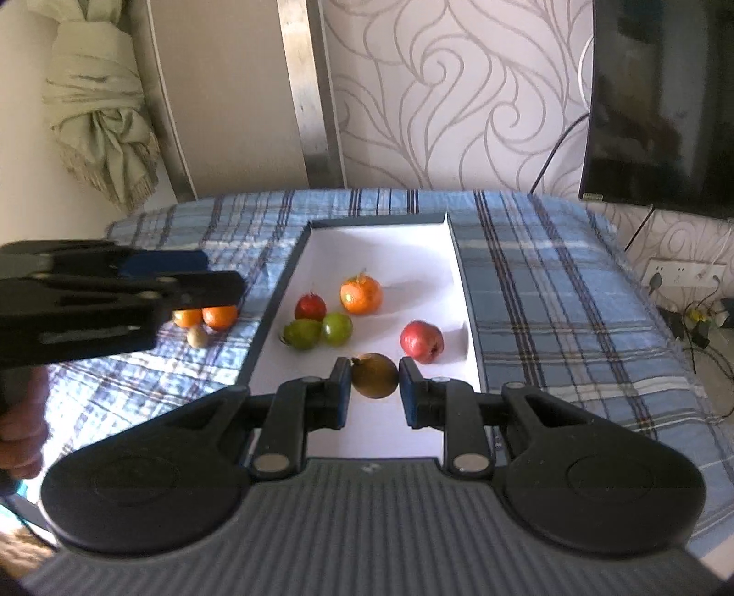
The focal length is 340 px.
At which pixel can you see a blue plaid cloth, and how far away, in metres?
(551, 275), 0.344 metres

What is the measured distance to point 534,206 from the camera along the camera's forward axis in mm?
452

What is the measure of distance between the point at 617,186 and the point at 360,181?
0.500 meters

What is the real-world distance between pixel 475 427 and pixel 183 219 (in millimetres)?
591

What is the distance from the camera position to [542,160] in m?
0.566

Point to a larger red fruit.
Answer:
(421, 342)

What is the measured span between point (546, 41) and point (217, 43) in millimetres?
584

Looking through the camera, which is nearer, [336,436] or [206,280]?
[206,280]

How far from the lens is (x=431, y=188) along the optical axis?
2.130 ft

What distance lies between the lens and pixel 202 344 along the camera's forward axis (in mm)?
308

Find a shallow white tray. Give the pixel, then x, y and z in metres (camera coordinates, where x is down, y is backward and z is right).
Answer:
(464, 284), at (0.002, -0.303, 0.083)

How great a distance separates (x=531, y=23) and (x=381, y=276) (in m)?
0.509

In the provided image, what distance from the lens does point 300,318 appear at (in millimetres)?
307

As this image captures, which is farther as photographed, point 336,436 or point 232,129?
point 232,129

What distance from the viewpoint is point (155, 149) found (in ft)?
1.854

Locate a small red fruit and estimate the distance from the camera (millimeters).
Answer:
[311,306], 306 millimeters

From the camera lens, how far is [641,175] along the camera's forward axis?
45.4 cm

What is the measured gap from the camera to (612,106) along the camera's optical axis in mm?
395

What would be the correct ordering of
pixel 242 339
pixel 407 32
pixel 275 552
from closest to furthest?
pixel 275 552 < pixel 242 339 < pixel 407 32

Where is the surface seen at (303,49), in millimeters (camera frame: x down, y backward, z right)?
(-379, -452, -111)

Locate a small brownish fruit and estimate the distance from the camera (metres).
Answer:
[197,337], 0.306 metres

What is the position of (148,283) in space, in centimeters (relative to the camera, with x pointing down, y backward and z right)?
(0.0, -12.2, -9.5)
